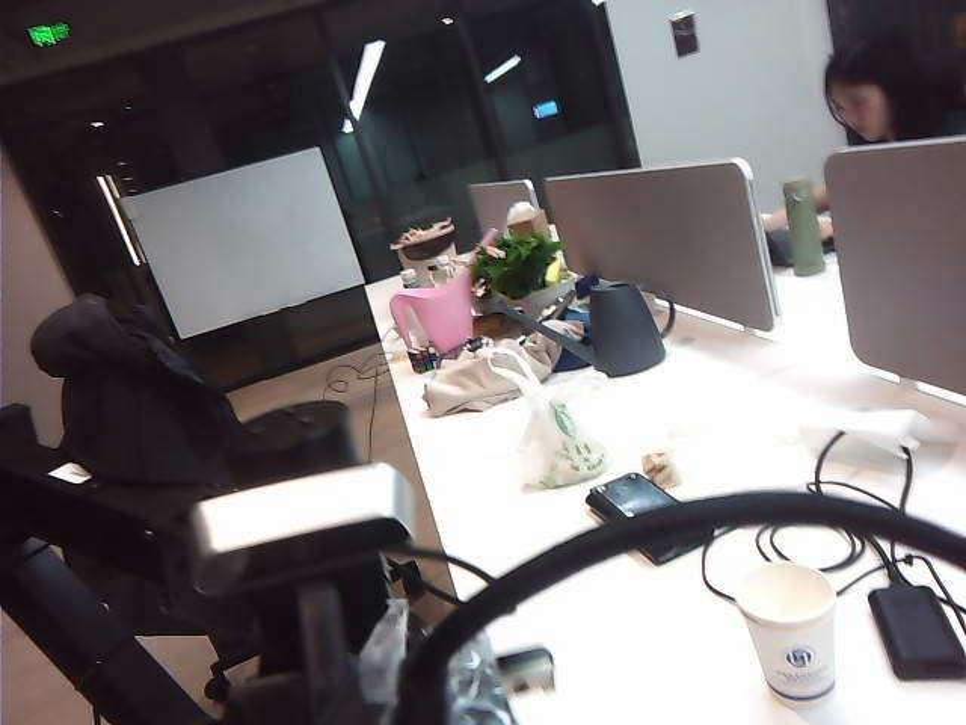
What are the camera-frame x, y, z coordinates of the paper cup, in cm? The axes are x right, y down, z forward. (22.4, 19.9, 51.5)
